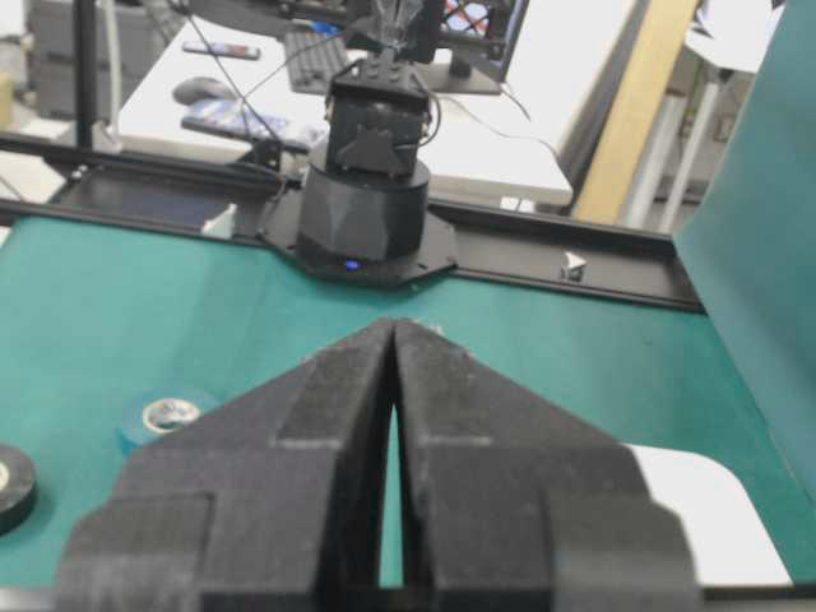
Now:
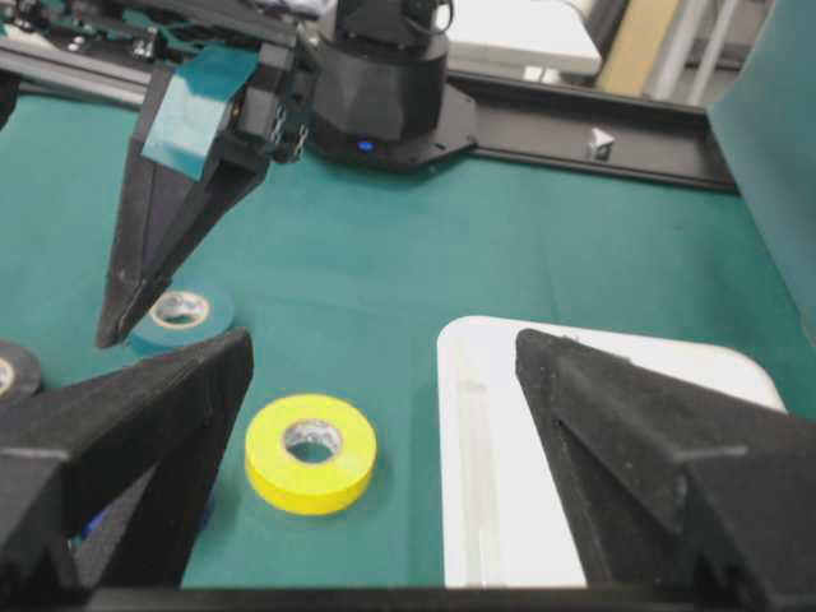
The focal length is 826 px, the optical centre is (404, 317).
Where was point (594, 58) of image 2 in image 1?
[567, 191]
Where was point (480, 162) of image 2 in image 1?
[459, 281]
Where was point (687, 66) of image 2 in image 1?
[656, 200]
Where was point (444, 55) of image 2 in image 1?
[425, 183]
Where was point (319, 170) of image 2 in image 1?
[307, 287]
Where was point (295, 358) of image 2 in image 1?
hidden
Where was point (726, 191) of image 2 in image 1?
[694, 311]
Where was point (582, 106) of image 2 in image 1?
[555, 233]
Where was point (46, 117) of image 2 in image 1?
[49, 237]
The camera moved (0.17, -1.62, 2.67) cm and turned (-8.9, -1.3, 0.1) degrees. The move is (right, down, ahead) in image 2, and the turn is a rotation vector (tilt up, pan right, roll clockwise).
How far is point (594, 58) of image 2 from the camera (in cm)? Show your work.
Match in image 1: (567, 191)
Lens distortion: small
With the camera's turn undone = (567, 191) rotated by (8.9, 1.3, -0.1) degrees = (593, 54)
Disparity in y = 54 - 58 = -4 px, too small to triangulate
Estimated depth ~ 121.2 cm
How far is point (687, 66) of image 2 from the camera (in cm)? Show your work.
Match in image 1: (656, 200)
Lens distortion: small
With the camera's turn undone = (656, 200) rotated by (8.9, 1.3, -0.1) degrees = (686, 63)
Disparity in y = 63 - 66 = -3 px, too small to triangulate
Estimated depth ~ 282.0 cm
